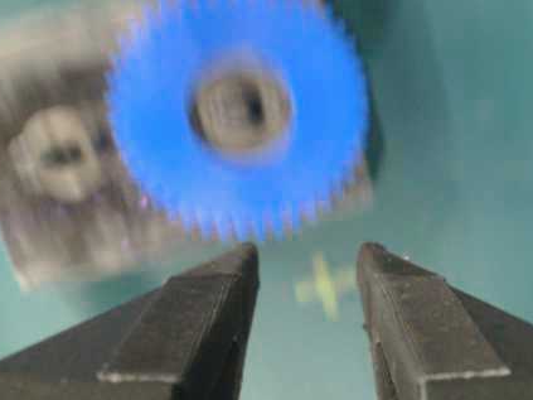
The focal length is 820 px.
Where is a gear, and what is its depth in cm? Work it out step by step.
Location: (237, 99)
Edge pixels: (125, 161), (354, 46)
Apparent size = sqrt((354 - 125)**2 + (161 - 46)**2) = 256 px
Real size ~ 8.7 cm
Distance = focal length * real size / apparent size = 820 * 8.7 / 256 = 27.9 cm
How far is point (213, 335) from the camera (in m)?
0.107
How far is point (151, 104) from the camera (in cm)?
27.5
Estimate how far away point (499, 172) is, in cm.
33.7
